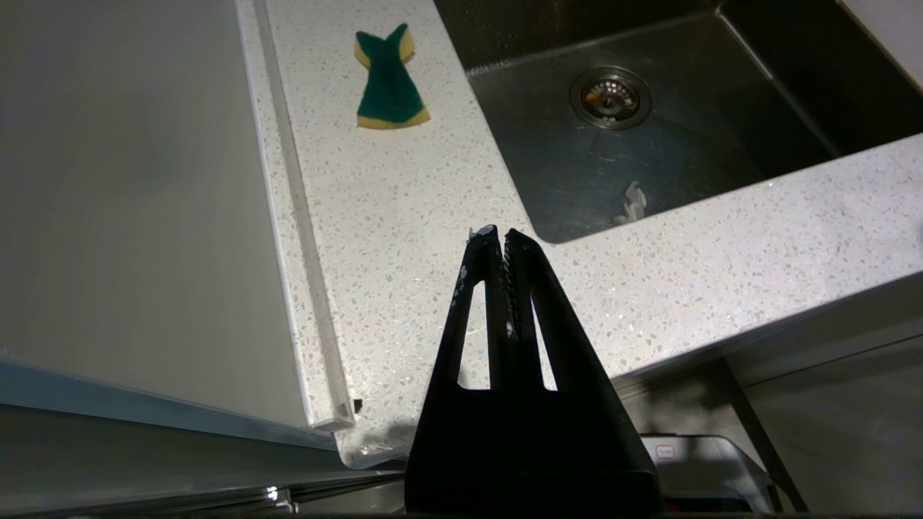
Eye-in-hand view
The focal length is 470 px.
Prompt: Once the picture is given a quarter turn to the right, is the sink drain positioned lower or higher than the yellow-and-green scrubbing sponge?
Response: lower

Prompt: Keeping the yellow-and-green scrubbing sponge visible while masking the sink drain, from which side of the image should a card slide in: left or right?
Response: right

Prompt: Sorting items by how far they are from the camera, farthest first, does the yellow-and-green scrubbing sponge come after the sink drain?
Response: yes

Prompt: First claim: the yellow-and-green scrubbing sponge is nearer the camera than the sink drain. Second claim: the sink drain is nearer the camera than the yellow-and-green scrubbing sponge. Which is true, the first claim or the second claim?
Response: the first claim

